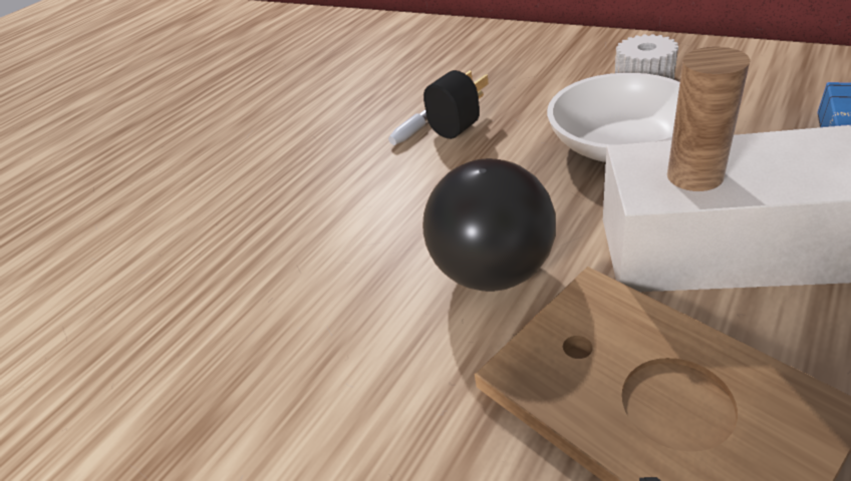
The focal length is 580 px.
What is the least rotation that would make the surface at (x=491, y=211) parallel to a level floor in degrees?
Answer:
38 degrees.
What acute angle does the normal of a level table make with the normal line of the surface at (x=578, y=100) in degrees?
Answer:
58 degrees.
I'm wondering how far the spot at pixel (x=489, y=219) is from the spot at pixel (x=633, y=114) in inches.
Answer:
6.6 inches.
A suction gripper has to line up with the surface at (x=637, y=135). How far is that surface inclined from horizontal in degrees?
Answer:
0 degrees.
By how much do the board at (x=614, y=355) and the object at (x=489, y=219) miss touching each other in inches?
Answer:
0.5 inches.
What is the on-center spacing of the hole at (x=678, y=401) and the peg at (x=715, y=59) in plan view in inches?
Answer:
3.3 inches.
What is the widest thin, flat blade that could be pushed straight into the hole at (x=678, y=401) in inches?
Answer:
1.4 inches.
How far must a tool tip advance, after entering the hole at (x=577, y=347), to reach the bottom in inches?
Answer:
0.3 inches.
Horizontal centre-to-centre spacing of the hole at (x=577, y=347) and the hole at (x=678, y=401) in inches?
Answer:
1.5 inches.
